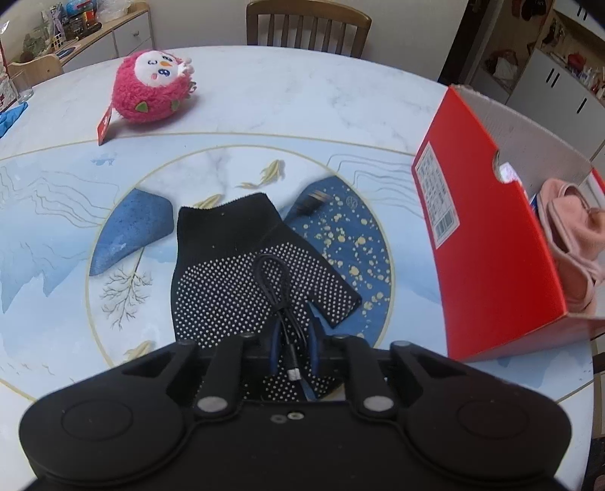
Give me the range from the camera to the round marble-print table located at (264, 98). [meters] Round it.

0.32 meters.

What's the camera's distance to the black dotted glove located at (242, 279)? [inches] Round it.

8 inches.

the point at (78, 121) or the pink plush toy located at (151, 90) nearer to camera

The pink plush toy located at (151, 90).

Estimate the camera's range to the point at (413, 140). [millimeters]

310 millimeters.

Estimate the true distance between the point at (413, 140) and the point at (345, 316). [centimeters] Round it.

25 centimeters.

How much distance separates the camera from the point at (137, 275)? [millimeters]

188 millimeters.

